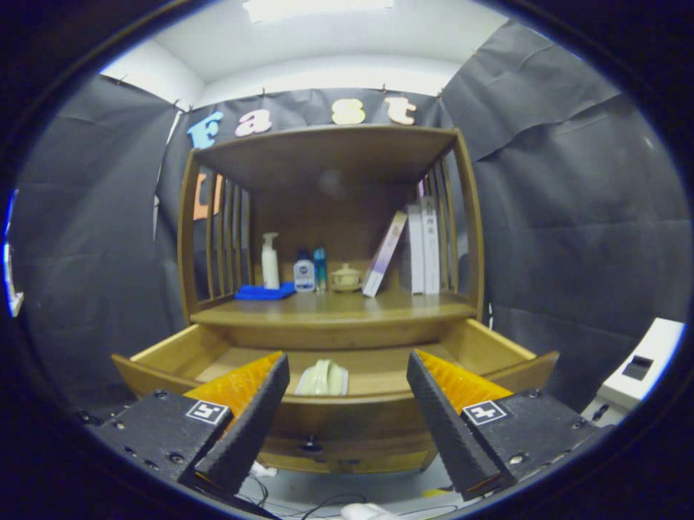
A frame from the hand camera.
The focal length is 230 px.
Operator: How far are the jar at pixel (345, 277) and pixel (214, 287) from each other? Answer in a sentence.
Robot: The distance separating the jar at pixel (345, 277) and pixel (214, 287) is roughly 14.0 in.
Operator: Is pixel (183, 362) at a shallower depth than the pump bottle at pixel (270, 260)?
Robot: yep
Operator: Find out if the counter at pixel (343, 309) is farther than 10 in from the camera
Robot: yep
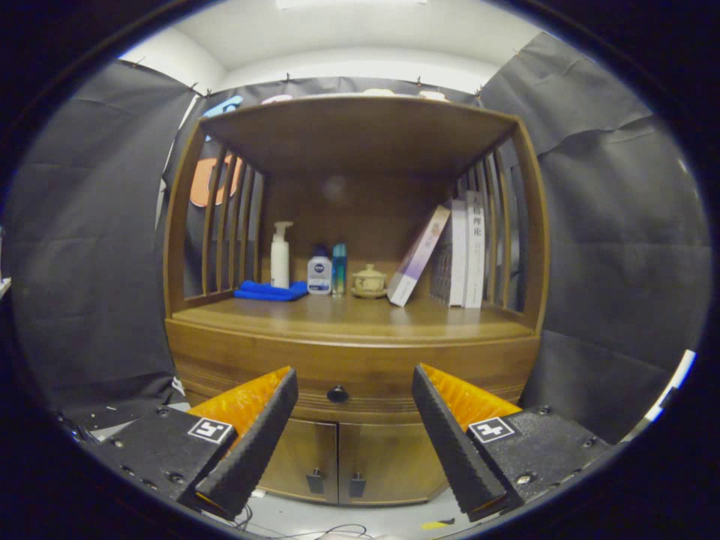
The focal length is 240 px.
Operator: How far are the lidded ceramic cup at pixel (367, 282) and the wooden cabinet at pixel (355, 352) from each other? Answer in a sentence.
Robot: The distance separating the lidded ceramic cup at pixel (367, 282) and the wooden cabinet at pixel (355, 352) is roughly 11.6 in.
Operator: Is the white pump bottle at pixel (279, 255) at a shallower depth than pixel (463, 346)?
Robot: nope
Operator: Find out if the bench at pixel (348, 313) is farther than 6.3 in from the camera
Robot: yep
